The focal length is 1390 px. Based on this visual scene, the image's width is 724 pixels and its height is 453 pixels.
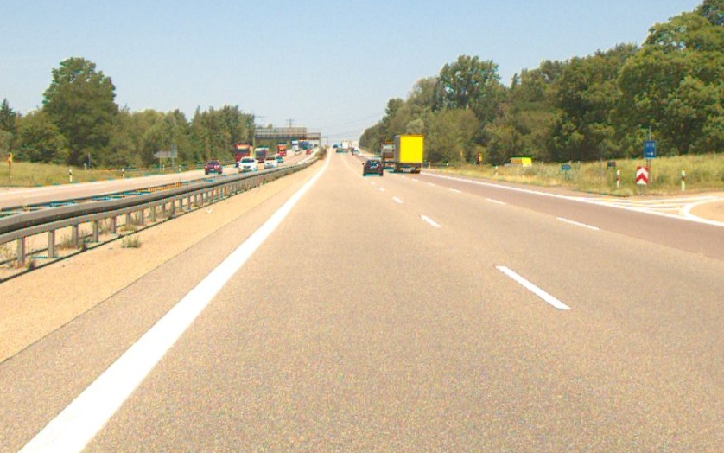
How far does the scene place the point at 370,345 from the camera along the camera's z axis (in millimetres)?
11813

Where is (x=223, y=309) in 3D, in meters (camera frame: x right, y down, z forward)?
(-1.43, 0.81, 14.40)

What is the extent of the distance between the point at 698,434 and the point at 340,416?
82.3 inches

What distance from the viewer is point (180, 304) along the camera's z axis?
14861 mm

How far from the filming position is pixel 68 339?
1192cm

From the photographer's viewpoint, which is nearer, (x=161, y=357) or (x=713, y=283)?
(x=161, y=357)

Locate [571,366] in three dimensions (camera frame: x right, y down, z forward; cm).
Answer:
(159, 101, 1064)

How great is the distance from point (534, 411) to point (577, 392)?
0.85 meters

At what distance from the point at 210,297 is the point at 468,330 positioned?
13.4ft

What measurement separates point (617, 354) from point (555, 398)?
2.30 metres

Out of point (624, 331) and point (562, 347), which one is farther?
point (624, 331)

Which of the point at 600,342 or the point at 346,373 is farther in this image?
the point at 600,342

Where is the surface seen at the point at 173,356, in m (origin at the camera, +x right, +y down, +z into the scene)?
(-1.49, 0.97, 11.04)

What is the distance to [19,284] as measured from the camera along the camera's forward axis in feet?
56.1

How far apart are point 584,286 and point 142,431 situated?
1039 cm

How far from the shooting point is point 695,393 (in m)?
9.48

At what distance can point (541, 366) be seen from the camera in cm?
1065

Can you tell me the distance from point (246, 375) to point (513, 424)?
8.16ft

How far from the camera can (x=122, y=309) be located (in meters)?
14.3

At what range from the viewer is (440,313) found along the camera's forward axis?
1431 centimetres

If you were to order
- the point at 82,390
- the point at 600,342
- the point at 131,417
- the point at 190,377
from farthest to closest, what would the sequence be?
the point at 600,342 → the point at 190,377 → the point at 82,390 → the point at 131,417

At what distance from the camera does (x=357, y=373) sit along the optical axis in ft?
33.5

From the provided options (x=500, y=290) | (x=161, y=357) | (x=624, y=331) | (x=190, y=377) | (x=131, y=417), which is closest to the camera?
(x=131, y=417)
